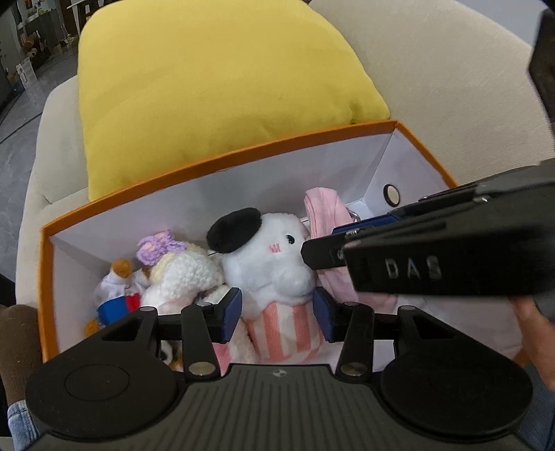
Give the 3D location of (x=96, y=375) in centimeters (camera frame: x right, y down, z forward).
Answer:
(-4.8, 3.7, 4.6)

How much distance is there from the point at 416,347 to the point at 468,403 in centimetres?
2.6

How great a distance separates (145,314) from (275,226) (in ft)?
0.301

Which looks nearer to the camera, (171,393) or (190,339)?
(171,393)

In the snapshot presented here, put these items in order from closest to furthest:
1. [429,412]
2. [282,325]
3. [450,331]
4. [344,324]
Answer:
[429,412] < [450,331] < [344,324] < [282,325]

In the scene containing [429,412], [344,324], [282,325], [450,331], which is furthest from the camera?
[282,325]

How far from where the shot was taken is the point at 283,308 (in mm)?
151

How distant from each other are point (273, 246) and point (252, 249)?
0.014m

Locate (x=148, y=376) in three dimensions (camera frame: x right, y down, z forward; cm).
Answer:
(-3.2, 3.5, 5.0)

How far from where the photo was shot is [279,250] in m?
0.149

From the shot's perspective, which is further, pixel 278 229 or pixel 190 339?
pixel 278 229

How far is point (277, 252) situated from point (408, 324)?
86 millimetres

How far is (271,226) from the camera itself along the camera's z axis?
0.154 m

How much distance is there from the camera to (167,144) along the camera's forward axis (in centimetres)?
18.6

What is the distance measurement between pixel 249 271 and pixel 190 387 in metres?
0.104

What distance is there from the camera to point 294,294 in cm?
14.8

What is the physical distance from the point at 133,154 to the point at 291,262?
0.156m

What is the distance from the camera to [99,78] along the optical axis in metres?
0.161

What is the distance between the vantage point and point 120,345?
0.060 meters

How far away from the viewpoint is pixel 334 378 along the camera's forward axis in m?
0.056

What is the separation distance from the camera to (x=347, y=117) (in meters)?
0.229

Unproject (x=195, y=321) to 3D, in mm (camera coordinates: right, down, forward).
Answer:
(-31, 32, 87)
